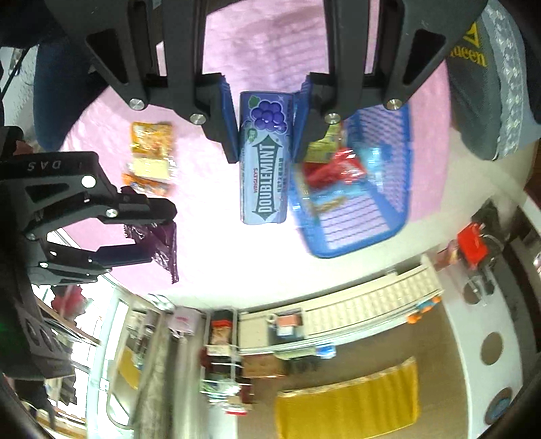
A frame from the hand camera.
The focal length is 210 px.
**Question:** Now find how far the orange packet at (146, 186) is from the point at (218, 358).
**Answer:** Best guess: 146.5 cm.

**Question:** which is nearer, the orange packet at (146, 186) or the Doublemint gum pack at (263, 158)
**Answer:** The Doublemint gum pack is in front.

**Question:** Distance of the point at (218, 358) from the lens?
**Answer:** That's 122.3 cm.

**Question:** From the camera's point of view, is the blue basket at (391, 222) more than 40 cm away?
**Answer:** No

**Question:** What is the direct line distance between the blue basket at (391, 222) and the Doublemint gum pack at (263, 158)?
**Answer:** approx 26.2 cm

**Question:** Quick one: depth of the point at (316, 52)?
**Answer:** 19.7 cm or so.

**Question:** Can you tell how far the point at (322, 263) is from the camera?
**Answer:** 109.1 cm.

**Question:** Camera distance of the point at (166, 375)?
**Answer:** I'd say 117.9 cm.

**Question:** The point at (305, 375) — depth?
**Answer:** Its depth is about 115.3 cm.

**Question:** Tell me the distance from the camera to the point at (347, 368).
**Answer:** I'd say 109.7 cm.

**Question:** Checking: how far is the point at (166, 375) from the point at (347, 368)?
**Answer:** It comes to 145.4 cm.

